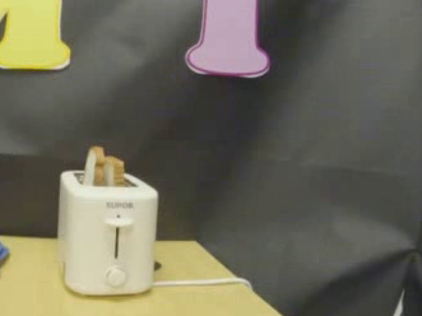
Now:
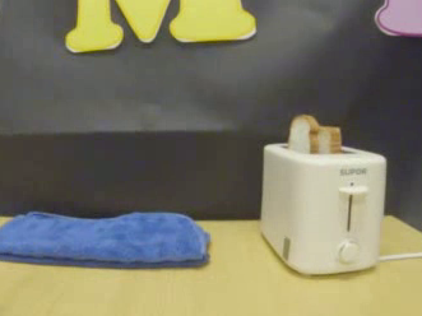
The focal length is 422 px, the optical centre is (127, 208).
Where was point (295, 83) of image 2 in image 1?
[97, 114]
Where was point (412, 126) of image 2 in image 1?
[217, 159]
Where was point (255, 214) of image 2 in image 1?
[53, 234]
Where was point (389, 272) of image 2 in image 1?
[162, 296]
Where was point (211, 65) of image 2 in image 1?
[24, 92]
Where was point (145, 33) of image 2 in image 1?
out of view
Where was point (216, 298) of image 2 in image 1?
out of view
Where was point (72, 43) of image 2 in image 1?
out of view
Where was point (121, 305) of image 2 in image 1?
out of view
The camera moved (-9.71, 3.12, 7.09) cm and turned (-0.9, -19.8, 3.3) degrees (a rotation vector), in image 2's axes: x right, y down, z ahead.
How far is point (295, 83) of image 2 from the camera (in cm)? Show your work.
Same point in image 1: (97, 114)
Lens distortion: too large to triangulate
Depth ≈ 68.7 cm
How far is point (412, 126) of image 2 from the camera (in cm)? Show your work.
Same point in image 1: (217, 159)
Lens distortion: too large to triangulate
Depth ≈ 64.0 cm
